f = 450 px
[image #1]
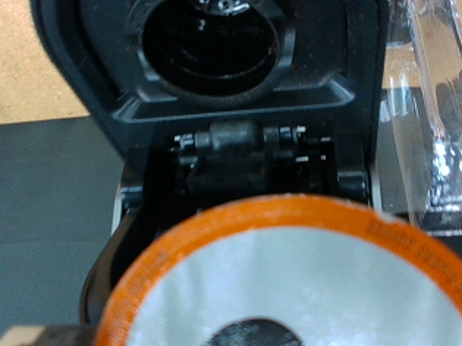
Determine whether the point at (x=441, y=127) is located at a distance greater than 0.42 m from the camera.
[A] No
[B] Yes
A
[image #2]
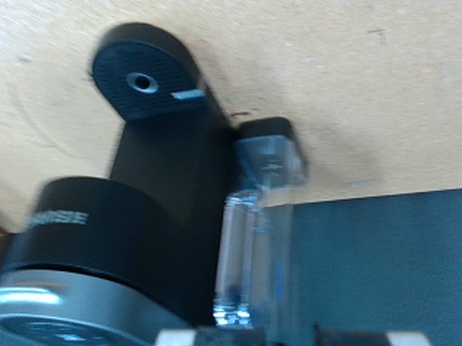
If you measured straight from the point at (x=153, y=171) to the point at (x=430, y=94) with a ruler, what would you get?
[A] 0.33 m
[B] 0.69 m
A
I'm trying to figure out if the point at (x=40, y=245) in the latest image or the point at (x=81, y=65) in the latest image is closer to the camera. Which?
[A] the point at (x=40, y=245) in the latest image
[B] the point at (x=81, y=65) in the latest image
A
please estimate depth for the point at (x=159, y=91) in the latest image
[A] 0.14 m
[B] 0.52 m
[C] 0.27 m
B
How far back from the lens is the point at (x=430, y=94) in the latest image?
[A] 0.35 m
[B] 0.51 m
B
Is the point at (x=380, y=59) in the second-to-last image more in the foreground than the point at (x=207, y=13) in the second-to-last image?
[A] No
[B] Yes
B
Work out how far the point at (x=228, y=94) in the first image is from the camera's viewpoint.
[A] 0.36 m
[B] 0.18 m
B
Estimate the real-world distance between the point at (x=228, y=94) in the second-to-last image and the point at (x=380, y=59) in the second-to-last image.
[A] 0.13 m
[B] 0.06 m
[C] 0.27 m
B
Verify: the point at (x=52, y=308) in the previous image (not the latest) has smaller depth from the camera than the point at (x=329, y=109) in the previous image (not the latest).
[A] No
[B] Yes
A
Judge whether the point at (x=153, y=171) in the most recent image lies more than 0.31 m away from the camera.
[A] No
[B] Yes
B
